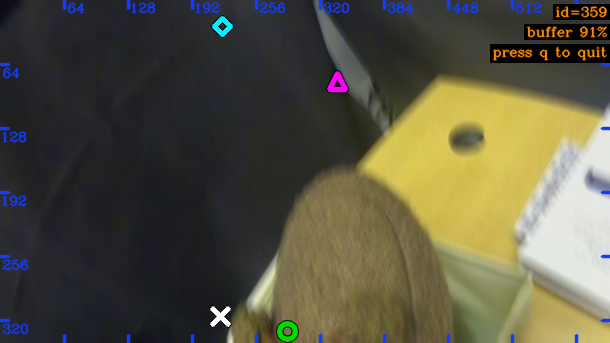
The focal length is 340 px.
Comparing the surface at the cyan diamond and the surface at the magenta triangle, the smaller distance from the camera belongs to the surface at the cyan diamond.
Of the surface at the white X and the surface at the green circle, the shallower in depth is the surface at the green circle.
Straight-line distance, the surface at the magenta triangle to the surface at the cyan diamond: 37 cm.
